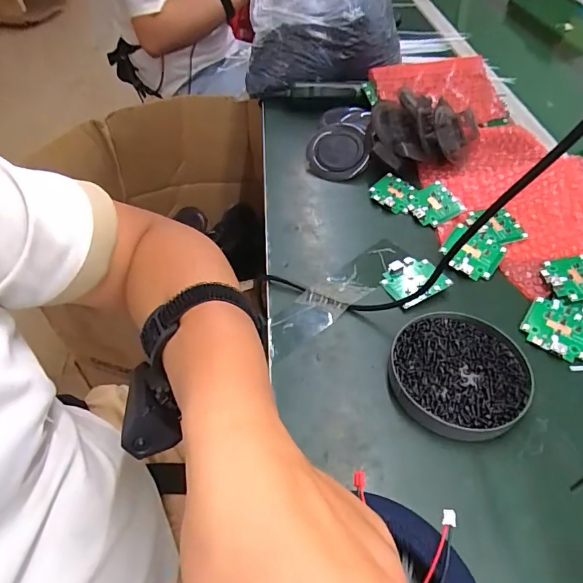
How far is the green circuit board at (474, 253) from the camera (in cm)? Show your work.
Opposite edges: (448, 236), (496, 269)
Actual span ~ 6.4 cm
Span in the image = sqrt((496 - 448)**2 + (269 - 236)**2) = 58 px
Focal length ~ 430 px
Distance = focal length * actual span / span in the image = 430 * 6.4 / 58 = 47.4 cm
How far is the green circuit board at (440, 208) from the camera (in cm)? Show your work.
Opposite edges: (413, 216), (453, 194)
Actual span ~ 5.6 cm
Span in the image = sqrt((453 - 413)**2 + (216 - 194)**2) = 46 px
Distance = focal length * actual span / span in the image = 430 * 5.6 / 46 = 52.3 cm
